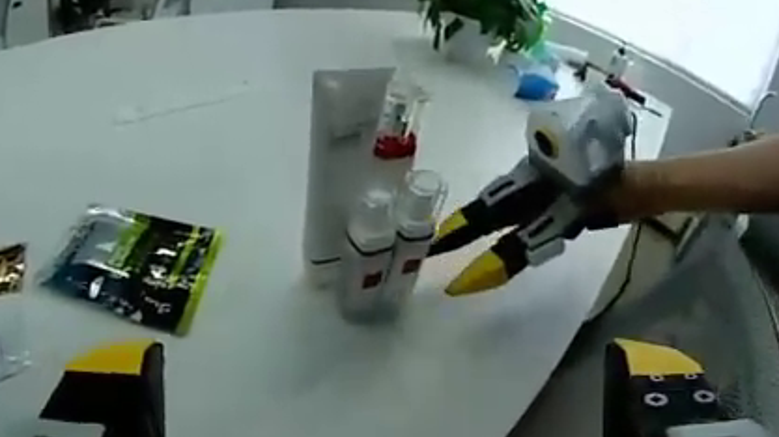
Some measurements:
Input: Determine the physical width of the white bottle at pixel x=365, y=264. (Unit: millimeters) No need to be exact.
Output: Approx. 34 mm.
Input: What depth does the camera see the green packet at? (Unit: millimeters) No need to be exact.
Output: Approx. 285 mm.
